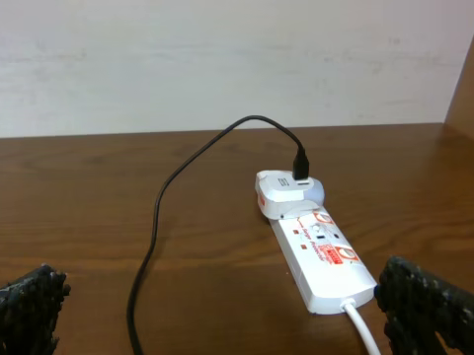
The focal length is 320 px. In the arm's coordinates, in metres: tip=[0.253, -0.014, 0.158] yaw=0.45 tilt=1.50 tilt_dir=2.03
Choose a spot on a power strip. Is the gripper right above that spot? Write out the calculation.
Power strip: pixel (335, 280)
Spot straight below the gripper: below the picture
Gap right in the picture ≈ 0.108 m
Gap up in the picture ≈ 0.136 m
Picture right, in the arm's axes = (cos(yaw), sin(yaw)) = (cos(0.45), sin(0.45)) = (0.900, 0.435)
Picture up, in the arm's axes = (-sin(yaw), cos(yaw)) = (-0.435, 0.900)
Move = gap right * picture right + gap up * picture up = 0.108 * (0.900, 0.435) + 0.136 * (-0.435, 0.900) = (0.038, 0.169) m
Goal = tip + move = (0.253, -0.014) + (0.038, 0.169) = (0.291, 0.155) m
Length of the move = sqrt(0.038^2 + 0.169^2) = 0.173 m
Lined up (within 0.02 m)? 0.173 >= 0.02, so no
